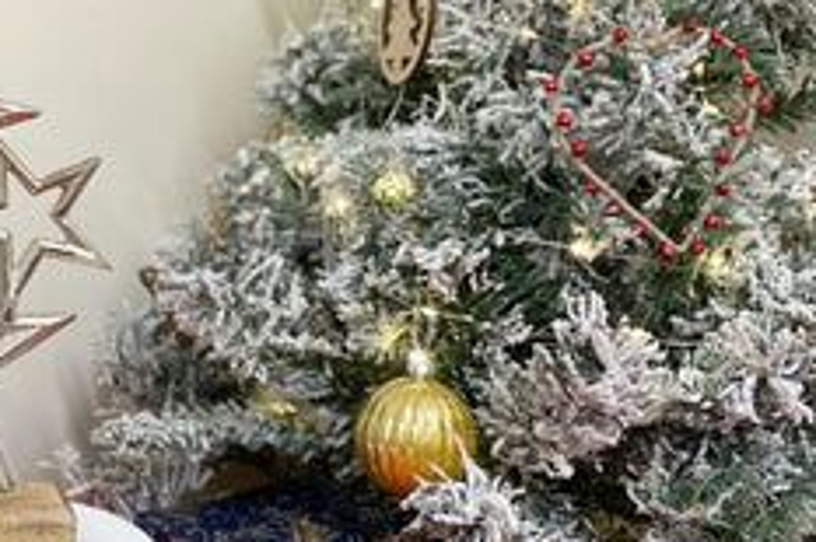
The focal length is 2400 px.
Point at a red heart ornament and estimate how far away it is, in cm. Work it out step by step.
Pixel: (716, 145)
Endpoints: (618, 29), (702, 253)
Size in the image = sqrt((702 - 618)^2 + (253 - 29)^2) = 239 px
Actual size: about 13.8 cm
Depth = focal length * actual size / size in the image = 2400 * 13.8 / 239 = 138.6 cm
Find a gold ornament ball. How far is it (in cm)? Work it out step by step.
Pixel: (415, 435)
Endpoints: (362, 463), (464, 407)
Size in the image = sqrt((464 - 362)^2 + (463 - 407)^2) = 116 px
Actual size: about 6.5 cm
Depth = focal length * actual size / size in the image = 2400 * 6.5 / 116 = 134.5 cm
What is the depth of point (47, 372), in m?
1.61
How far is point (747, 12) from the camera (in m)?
1.45
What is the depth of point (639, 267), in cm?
140.0
